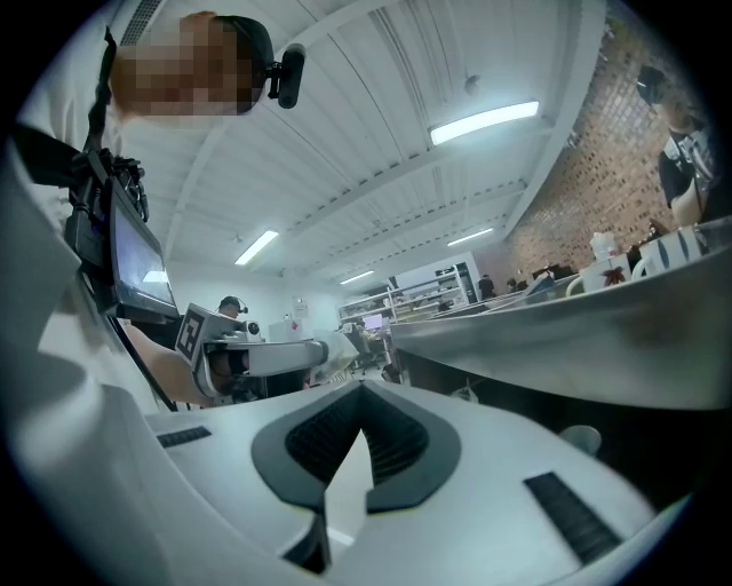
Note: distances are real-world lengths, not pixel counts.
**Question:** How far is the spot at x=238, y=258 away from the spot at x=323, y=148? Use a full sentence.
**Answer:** The spot at x=238, y=258 and the spot at x=323, y=148 sit about 2.12 metres from each other.

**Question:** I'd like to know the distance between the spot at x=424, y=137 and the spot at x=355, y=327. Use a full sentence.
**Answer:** The direct distance between the spot at x=424, y=137 and the spot at x=355, y=327 works out to 3.29 metres.

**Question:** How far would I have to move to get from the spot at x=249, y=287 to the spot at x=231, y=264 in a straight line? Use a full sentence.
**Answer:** The 3D distance between the spot at x=249, y=287 and the spot at x=231, y=264 comes to 0.64 metres.

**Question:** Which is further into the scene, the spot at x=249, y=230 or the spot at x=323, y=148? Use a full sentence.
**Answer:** Comparing the spot at x=249, y=230 with the spot at x=323, y=148, the object at greater depth is the spot at x=249, y=230.

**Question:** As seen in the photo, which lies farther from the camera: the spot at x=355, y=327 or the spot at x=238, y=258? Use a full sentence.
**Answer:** Comparing the spot at x=355, y=327 with the spot at x=238, y=258, the object at greater depth is the spot at x=355, y=327.

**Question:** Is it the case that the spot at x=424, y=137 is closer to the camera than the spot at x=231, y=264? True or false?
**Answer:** true

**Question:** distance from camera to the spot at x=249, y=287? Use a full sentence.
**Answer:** The distance between the lens and the spot at x=249, y=287 is 3.34 metres.

